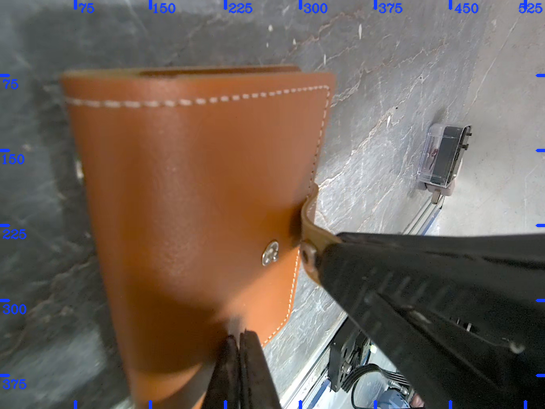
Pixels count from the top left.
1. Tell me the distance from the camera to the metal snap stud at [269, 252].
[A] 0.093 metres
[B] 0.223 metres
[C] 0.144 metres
A
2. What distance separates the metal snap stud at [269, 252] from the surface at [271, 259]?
0.003 metres
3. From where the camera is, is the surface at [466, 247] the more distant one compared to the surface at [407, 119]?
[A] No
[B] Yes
A
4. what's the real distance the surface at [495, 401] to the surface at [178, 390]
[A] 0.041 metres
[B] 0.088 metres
B
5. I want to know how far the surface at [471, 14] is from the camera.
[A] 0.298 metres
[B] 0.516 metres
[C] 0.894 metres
A
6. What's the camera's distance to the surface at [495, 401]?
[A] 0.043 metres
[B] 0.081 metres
B
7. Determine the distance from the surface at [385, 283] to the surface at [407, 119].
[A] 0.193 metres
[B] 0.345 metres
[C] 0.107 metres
A
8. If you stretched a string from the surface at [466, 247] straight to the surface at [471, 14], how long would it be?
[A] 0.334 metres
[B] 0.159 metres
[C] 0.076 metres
A
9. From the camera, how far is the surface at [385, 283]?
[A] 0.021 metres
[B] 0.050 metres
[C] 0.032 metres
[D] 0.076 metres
D
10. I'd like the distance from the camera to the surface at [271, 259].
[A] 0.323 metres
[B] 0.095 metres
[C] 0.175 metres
B
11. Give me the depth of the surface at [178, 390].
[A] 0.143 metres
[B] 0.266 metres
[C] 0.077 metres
C
